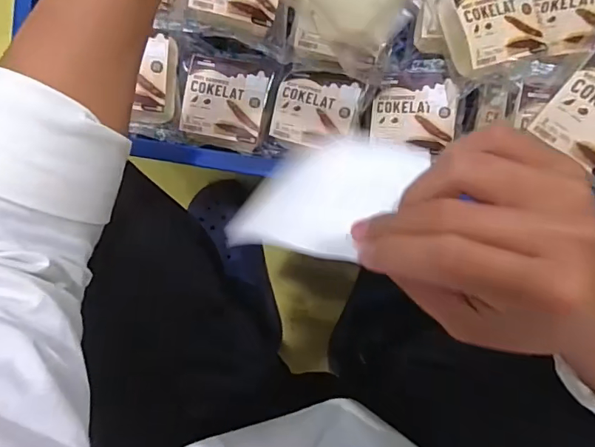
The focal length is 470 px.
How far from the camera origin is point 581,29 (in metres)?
0.478

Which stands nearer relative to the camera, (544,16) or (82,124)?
(82,124)

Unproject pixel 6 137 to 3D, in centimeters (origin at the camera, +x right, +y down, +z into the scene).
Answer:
(-14.4, -4.3, 23.0)

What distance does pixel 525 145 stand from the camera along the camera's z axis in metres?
0.192

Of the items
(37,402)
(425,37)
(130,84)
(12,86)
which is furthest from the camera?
(425,37)

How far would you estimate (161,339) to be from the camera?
39.8 cm

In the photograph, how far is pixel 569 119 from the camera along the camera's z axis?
0.414 m

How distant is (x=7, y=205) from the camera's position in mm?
237

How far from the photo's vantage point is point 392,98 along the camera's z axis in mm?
525

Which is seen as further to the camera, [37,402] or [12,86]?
[12,86]

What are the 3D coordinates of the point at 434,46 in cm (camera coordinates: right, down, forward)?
(14.8, -19.2, 51.1)

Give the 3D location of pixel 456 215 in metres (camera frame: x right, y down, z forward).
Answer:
(0.061, -0.003, 0.180)

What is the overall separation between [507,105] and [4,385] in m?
0.483

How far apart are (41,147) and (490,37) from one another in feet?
1.385

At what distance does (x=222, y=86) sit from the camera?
1.740 feet

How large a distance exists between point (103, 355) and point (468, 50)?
43.1 cm

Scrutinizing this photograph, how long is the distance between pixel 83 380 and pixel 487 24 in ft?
1.537

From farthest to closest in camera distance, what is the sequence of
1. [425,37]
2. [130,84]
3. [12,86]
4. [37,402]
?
1. [425,37]
2. [130,84]
3. [12,86]
4. [37,402]

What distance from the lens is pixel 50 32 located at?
240 millimetres

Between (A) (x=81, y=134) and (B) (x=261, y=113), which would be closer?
(A) (x=81, y=134)

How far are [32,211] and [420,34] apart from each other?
1.454 ft

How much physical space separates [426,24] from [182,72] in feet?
0.899

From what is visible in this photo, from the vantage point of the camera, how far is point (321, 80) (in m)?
0.522
